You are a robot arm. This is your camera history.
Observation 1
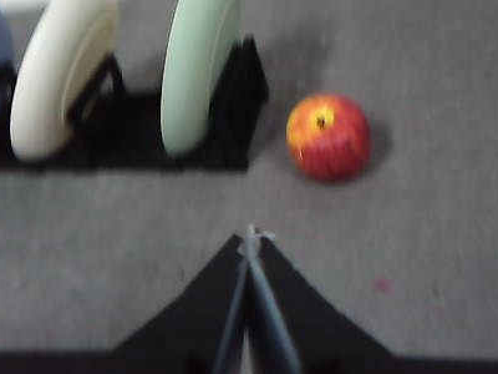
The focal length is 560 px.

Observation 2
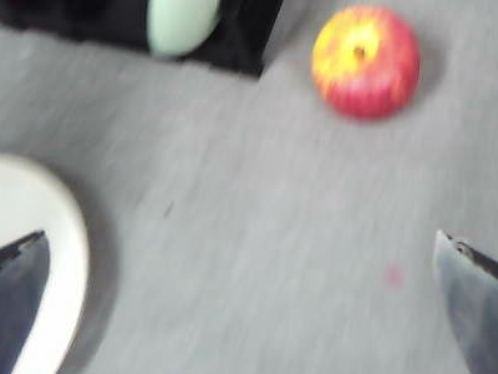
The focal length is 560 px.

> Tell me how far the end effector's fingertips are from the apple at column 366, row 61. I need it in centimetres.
23.9 cm.
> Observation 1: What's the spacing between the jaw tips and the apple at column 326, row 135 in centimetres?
32.4 cm.
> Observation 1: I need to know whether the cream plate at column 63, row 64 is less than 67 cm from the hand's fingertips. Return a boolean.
True
